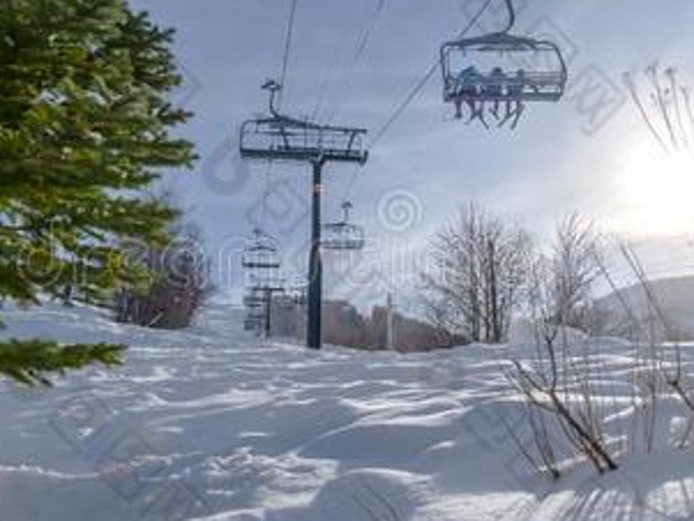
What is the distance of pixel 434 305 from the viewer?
27441 millimetres

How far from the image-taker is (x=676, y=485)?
3016 mm

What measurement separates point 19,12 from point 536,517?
134 inches

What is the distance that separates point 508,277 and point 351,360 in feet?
47.1

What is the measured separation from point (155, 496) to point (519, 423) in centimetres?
257

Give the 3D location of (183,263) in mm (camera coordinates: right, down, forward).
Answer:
(-8009, 143, 32481)

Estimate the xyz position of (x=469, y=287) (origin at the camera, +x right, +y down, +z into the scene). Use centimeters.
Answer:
(423, 89, 2440)

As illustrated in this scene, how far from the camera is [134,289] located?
13.9 feet

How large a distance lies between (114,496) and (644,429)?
3595 mm

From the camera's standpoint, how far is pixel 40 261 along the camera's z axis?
13.3ft

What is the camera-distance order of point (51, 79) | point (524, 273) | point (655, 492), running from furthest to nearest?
point (524, 273)
point (51, 79)
point (655, 492)

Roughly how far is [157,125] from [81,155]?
444 mm

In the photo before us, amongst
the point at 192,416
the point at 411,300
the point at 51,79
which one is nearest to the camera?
the point at 51,79

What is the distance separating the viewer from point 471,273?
2411 cm

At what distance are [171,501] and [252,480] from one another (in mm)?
551

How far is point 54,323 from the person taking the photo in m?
17.5

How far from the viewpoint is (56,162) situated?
346 cm

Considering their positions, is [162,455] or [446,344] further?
[446,344]

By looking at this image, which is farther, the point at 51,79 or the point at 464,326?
the point at 464,326

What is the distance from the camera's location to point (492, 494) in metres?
3.56

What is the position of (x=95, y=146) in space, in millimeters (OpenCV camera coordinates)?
(-1346, -609, 3503)

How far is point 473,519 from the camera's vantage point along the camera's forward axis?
3.24 m
